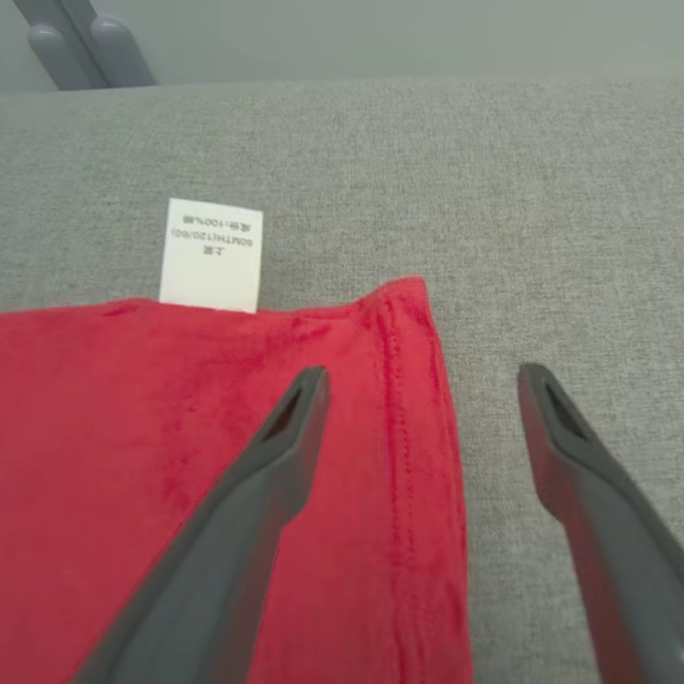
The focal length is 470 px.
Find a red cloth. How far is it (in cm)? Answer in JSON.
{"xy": [21, 440], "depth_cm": 13.4}
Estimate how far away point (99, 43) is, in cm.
47.5
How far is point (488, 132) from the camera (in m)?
0.21
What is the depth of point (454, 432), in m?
0.14
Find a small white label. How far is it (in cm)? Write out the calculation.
Location: (216, 231)
Endpoints: (207, 306), (218, 204)
Size in pixels = √((218 − 207)² + (306 − 204)²) = 103 px
Real size ≈ 3.0 cm
Distance from the camera = focal length × real size ÷ size in pixels = 470 × 3.0 ÷ 103 = 13.7 cm
